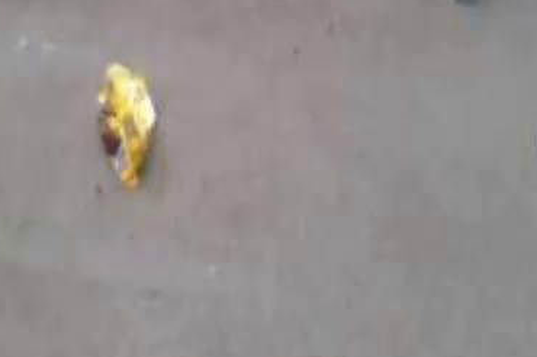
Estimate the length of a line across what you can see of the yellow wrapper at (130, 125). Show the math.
Physical size ≈ 7.8 cm
Opposite edges: (99, 125), (157, 125)
Apparent size = 157 - 99 = 58 px
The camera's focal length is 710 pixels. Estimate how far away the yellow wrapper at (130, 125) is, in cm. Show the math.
Distance = focal length · physical size / apparent size = 710 · 7.8 / 58 = 95.5 cm
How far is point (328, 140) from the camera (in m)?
0.950
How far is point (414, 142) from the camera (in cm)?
93.9
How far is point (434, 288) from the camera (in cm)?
71.9
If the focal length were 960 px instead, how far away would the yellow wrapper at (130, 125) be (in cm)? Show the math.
Distance = focal length · physical size / apparent size = 960 · 7.8 / 58 = 129.1 cm
